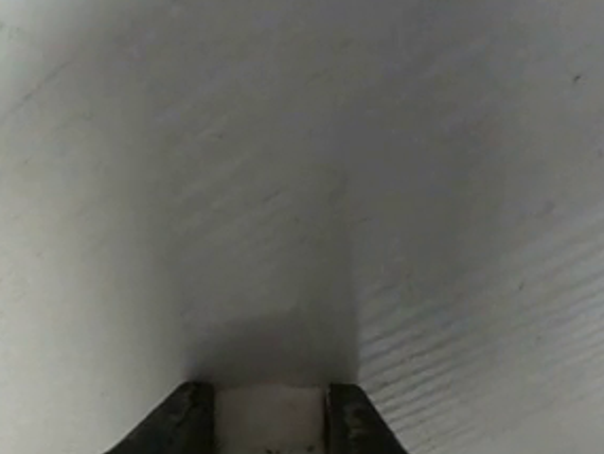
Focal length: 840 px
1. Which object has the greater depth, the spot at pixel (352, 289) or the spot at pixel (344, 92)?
The spot at pixel (352, 289).
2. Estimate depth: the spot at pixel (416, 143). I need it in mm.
112 mm.
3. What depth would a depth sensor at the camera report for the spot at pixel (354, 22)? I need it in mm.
100 mm.
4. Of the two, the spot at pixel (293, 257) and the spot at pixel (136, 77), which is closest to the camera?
The spot at pixel (136, 77).
